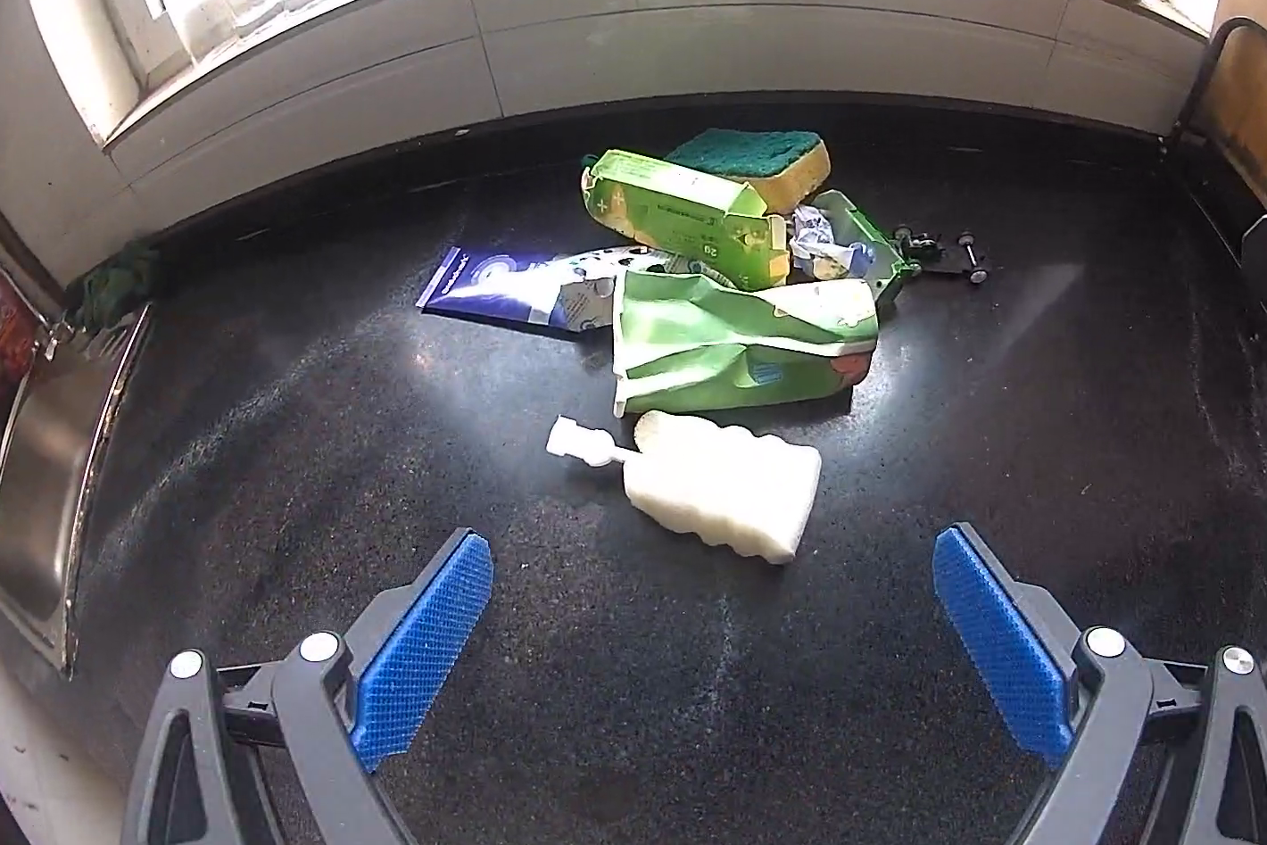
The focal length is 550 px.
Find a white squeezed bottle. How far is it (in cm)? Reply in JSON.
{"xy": [718, 488], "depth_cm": 22.5}
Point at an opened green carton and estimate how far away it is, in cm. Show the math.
Location: (683, 218)
Endpoints: (670, 252), (707, 173)
Span in the image = √((707 − 670)² + (252 − 173)²) = 87 px
Actual span ≈ 4.8 cm
Depth = focal length × actual span ÷ span in the image = 550 × 4.8 ÷ 87 = 30.3 cm
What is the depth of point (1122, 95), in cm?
35.2
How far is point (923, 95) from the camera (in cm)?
37.5
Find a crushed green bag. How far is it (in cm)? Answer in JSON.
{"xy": [746, 343], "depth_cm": 24.9}
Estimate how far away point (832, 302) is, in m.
0.26
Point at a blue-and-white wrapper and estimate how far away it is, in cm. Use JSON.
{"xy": [528, 287], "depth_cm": 31.0}
